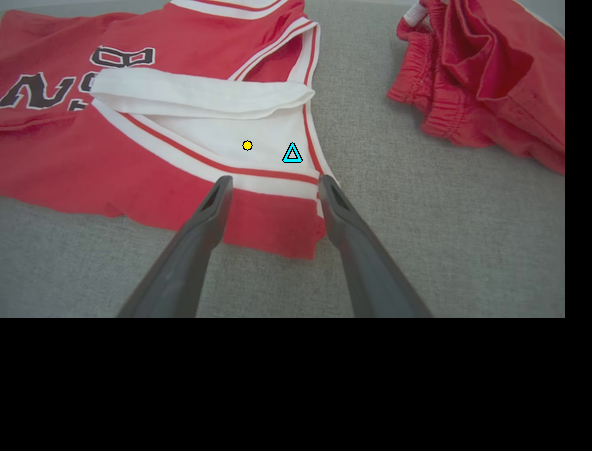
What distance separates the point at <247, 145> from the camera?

That's 135 millimeters.

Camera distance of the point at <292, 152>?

Roughly 133 millimeters from the viewpoint.

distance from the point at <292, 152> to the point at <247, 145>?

Looks like 28 millimeters.

